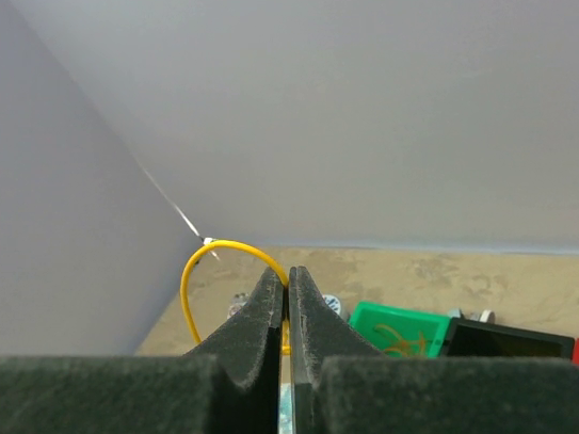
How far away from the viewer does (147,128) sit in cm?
81.2

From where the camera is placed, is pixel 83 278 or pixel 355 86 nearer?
pixel 355 86

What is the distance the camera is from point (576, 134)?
47.8 cm

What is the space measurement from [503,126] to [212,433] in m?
0.54

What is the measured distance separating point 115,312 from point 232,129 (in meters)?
0.43

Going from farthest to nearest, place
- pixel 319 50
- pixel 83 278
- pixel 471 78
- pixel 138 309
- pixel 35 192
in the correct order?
pixel 138 309 > pixel 83 278 > pixel 35 192 > pixel 319 50 > pixel 471 78

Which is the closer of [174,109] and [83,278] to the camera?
[174,109]

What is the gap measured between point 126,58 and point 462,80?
0.49 m

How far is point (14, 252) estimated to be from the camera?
2.430 feet

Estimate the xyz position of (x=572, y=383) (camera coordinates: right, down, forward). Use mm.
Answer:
(20, 12, 33)

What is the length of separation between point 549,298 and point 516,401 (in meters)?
0.61

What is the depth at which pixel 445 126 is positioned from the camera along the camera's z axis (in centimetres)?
54.0

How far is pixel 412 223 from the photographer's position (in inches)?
27.22

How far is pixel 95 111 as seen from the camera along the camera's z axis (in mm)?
851

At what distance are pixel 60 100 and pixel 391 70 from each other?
585 millimetres

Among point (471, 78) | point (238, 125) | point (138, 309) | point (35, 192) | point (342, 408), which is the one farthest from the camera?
point (138, 309)

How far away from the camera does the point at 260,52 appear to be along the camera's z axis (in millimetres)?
580

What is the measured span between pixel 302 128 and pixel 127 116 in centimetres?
34.8

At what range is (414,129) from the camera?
56.3 cm

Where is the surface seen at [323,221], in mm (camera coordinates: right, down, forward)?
(57, 7, 783)

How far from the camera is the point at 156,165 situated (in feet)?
2.94

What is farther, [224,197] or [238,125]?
[224,197]

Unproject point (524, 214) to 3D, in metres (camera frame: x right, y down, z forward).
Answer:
(0.298, -0.003, 0.584)
